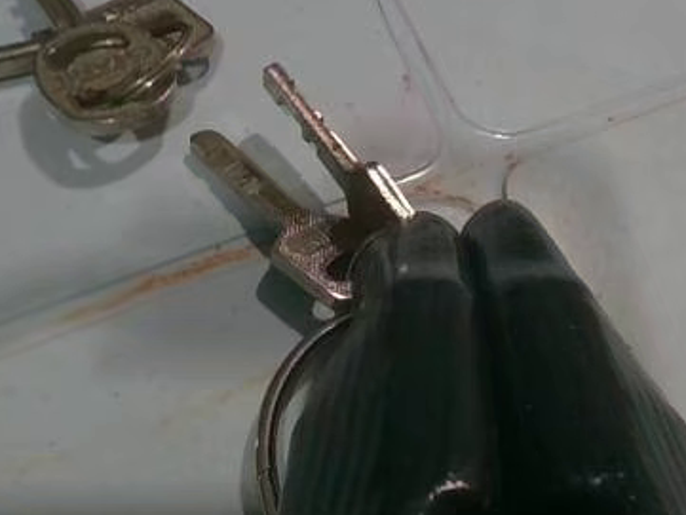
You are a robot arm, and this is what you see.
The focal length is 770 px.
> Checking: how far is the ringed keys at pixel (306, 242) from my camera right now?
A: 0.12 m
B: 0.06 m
A
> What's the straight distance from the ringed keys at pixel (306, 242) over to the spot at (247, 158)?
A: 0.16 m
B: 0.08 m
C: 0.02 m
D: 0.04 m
C
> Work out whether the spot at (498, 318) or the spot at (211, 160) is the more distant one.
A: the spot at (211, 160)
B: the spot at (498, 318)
A
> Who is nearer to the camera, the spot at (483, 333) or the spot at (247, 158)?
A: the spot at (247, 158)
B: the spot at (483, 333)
B
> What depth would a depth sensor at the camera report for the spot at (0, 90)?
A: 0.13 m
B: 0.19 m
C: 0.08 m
A
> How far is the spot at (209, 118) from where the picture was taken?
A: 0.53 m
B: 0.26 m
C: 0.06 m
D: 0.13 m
D
